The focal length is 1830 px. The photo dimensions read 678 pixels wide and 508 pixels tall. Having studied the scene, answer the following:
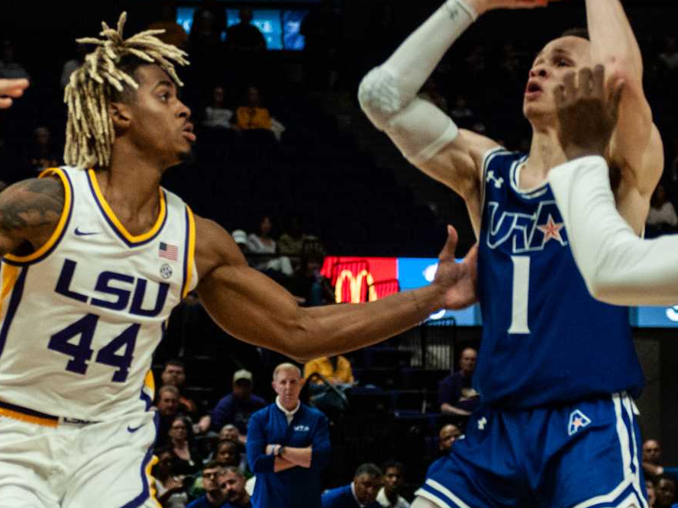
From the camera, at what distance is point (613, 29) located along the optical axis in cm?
533

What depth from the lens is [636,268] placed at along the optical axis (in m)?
4.10

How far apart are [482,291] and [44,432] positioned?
1.42 m

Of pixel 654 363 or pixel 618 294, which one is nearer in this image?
pixel 618 294

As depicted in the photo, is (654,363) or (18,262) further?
(654,363)

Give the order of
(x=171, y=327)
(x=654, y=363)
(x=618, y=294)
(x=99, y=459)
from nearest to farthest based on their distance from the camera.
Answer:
1. (x=618, y=294)
2. (x=99, y=459)
3. (x=171, y=327)
4. (x=654, y=363)

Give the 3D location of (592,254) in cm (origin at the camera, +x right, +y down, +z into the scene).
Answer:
(57, 0, 420)

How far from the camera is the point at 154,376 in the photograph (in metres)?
17.4

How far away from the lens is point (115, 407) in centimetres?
529

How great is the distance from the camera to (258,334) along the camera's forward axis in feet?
18.3

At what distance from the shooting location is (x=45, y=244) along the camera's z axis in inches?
204

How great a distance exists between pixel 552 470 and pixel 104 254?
1.41 meters

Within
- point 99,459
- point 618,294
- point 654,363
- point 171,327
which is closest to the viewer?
point 618,294

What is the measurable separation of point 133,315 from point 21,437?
47cm

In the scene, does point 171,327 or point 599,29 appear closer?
point 599,29

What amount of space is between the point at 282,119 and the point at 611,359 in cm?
1988

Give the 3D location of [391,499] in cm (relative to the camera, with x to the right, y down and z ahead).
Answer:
(43, 202, 1510)

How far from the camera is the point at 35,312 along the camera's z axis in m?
5.18

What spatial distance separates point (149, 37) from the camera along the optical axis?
562cm

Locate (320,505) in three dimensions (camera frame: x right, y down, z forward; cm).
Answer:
(-14, 184, 1338)

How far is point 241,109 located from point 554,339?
1884 cm

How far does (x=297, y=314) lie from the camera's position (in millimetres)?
5619

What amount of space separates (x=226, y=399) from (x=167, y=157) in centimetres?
1036
